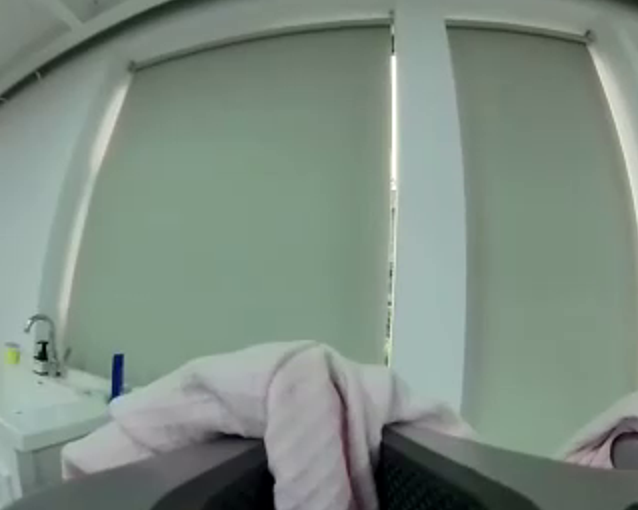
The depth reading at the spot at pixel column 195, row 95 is 142.2 cm.
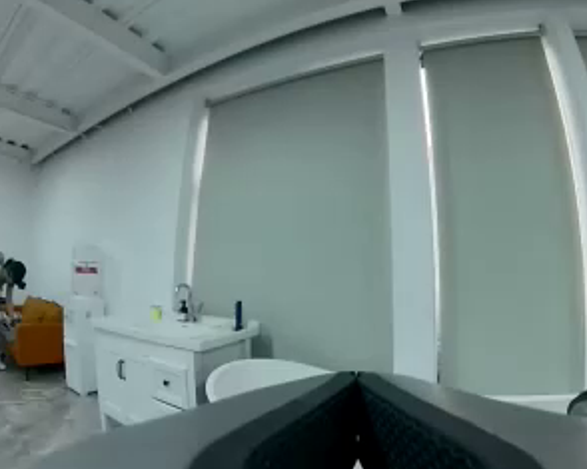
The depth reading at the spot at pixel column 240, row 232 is 216.8 cm.
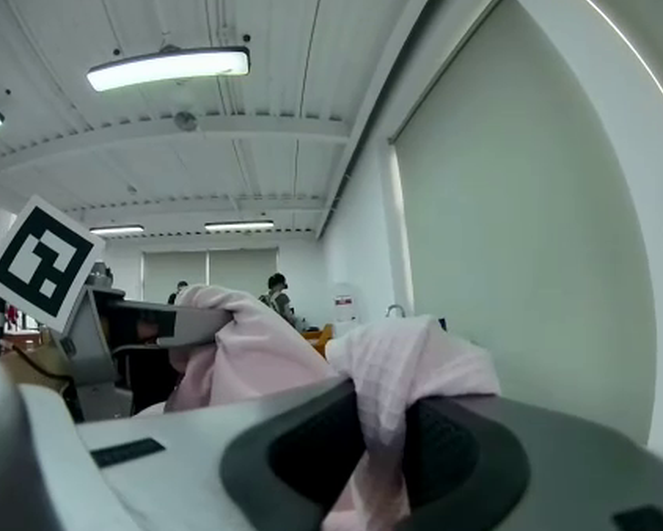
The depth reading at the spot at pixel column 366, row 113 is 188.3 cm.
